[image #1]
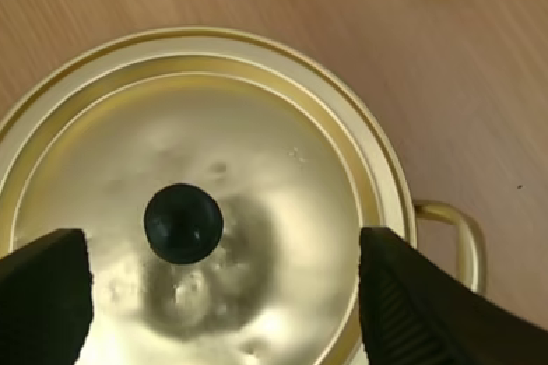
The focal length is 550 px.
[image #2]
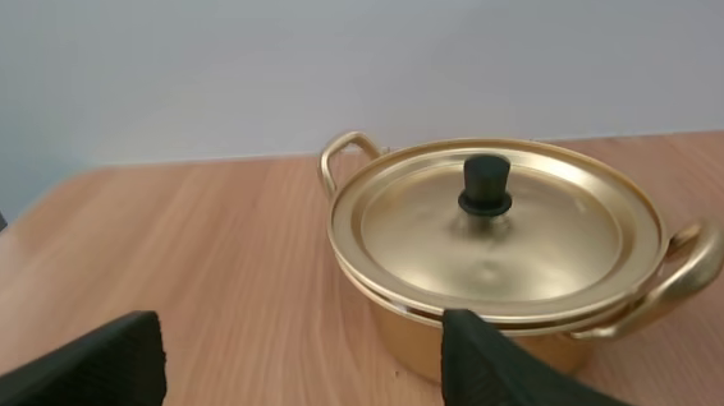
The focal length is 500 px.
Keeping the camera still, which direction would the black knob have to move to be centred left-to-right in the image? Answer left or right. left
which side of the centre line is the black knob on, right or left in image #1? left
